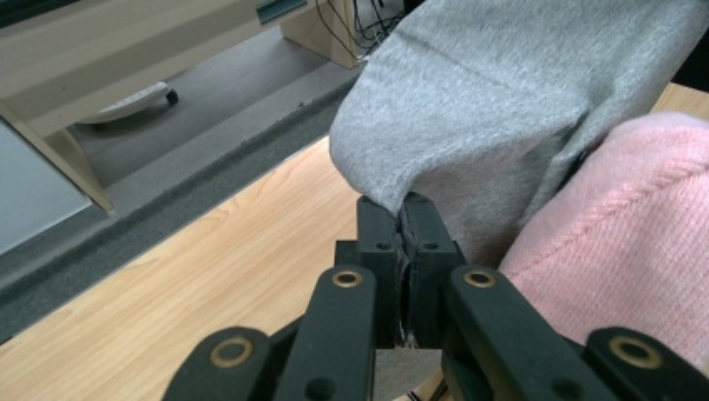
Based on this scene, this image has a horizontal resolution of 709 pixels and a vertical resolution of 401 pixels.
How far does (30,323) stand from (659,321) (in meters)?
1.407

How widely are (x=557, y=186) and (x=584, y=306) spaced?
49 millimetres

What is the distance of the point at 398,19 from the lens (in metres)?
1.879

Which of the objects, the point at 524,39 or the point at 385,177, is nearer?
the point at 385,177

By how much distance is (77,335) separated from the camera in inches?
12.71

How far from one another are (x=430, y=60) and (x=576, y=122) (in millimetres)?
69

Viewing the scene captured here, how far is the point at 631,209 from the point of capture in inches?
4.57

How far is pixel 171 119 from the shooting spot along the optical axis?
5.173 feet

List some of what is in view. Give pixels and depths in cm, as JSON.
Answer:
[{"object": "pink hat", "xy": [617, 243], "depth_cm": 11.8}]

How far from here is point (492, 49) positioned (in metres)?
0.164

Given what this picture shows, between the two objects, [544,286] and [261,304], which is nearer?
[544,286]

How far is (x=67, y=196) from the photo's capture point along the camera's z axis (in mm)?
1134

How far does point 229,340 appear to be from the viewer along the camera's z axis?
2.33 inches

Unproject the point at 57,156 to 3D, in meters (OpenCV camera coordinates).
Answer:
(-0.892, -0.133, 1.078)

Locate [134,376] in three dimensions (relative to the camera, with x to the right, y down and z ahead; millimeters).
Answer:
(-179, 143, 293)

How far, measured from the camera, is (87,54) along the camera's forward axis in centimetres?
100.9

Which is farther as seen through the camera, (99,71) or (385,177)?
(99,71)

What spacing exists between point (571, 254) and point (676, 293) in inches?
1.14
